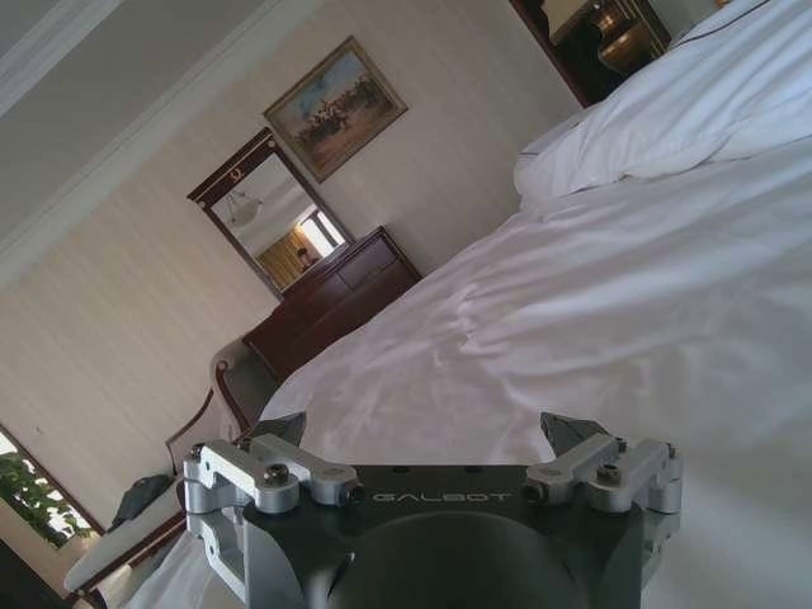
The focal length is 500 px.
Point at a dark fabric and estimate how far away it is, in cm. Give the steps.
Location: (147, 489)
Edge pixels: (113, 520), (162, 475)
Size in the image = √((162 − 113)² + (520 − 475)²) = 67 px
Actual size ≈ 47.3 cm
Distance from the camera = focal length × actual size ÷ size in the image = 500 × 47.3 ÷ 67 = 353.0 cm
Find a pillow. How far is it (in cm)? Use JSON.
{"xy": [726, 95], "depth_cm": 57.6}
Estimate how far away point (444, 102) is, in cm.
336.5
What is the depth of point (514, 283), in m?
0.755
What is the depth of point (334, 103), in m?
3.372
